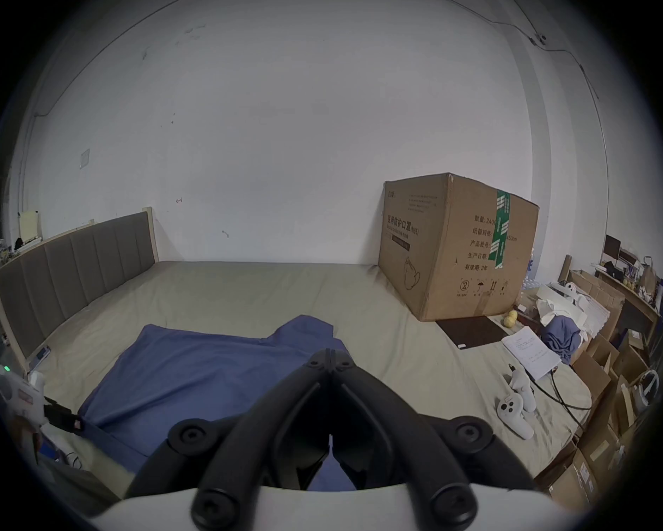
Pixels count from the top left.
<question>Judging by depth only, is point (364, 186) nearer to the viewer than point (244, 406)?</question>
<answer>no</answer>
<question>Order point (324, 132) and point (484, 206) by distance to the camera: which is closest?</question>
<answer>point (484, 206)</answer>
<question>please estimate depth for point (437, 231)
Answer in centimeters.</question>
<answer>56 centimetres</answer>
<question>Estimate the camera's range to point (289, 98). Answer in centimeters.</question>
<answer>85 centimetres</answer>
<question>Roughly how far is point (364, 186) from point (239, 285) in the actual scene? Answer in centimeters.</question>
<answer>83 centimetres</answer>
